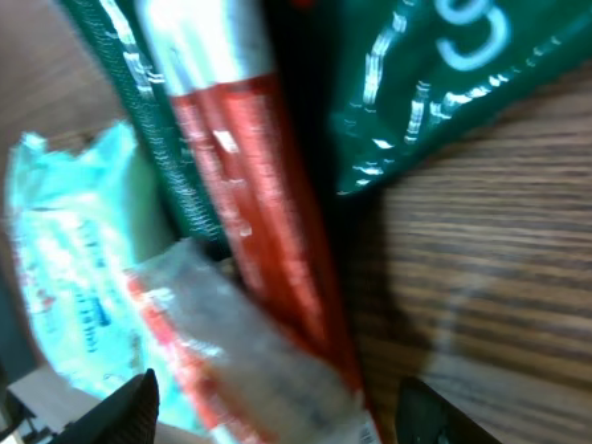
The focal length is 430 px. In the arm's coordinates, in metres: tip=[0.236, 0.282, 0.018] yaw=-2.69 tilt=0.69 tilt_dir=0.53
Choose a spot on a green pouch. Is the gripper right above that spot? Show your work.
Green pouch: pixel (126, 68)
Spot straight below the gripper: (275, 395)
Gap right in the image ≈ -0.074 m
Gap up in the image ≈ 0.061 m
Image right, in the arm's axes = (cos(yaw), sin(yaw)) = (cos(-2.69), sin(-2.69)) = (-0.900, -0.436)
Image up, in the arm's axes = (-sin(yaw), cos(yaw)) = (0.436, -0.900)
Move = gap right × image right + gap up × image up = -0.074 × (-0.900, -0.436) + 0.061 × (0.436, -0.900) = (0.093, -0.023) m
Target = tip + move = (0.236, 0.282) + (0.093, -0.023) = (0.329, 0.259) m
Length of the move = √(0.093² + (-0.023)²) = 0.096 m
Lined up (within 0.02 m)? 0.096 ≥ 0.02, so no
